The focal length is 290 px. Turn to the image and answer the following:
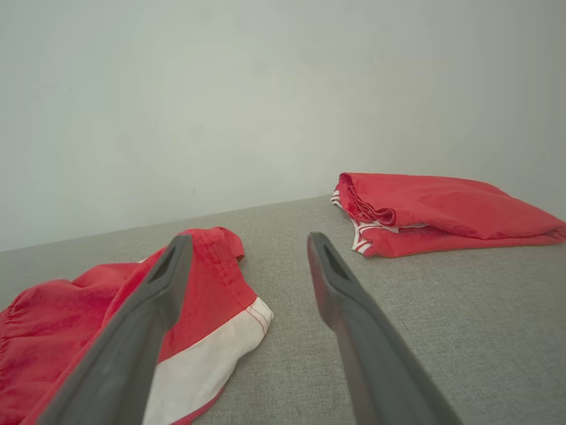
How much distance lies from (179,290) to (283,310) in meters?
0.18

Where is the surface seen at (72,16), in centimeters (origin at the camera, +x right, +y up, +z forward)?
(-38.2, 35.7, 50.6)

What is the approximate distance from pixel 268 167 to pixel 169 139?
8.51 inches

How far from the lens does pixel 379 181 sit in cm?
41.1

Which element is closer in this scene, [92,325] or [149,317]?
[149,317]

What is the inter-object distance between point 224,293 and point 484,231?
0.28 metres

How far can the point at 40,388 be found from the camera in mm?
175

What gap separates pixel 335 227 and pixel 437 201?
0.386 feet

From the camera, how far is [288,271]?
29.8 cm

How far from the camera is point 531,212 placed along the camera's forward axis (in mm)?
330

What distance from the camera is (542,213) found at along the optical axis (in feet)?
1.07

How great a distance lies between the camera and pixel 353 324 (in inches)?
2.83

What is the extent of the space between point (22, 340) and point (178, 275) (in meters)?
0.22

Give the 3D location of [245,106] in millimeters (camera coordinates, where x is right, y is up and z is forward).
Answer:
(-75, 211, 588)

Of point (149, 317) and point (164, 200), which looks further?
point (164, 200)

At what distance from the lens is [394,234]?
1.015ft

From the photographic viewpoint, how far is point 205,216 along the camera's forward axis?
1.564 ft

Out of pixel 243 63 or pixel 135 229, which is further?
pixel 243 63

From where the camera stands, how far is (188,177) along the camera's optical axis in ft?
2.07

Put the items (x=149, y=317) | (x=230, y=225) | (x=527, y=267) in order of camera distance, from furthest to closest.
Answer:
(x=230, y=225), (x=527, y=267), (x=149, y=317)

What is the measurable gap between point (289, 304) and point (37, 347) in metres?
0.20

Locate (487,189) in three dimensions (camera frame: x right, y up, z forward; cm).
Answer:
(26.3, 3.0, 39.0)

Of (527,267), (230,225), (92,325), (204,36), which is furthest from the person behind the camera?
(204,36)
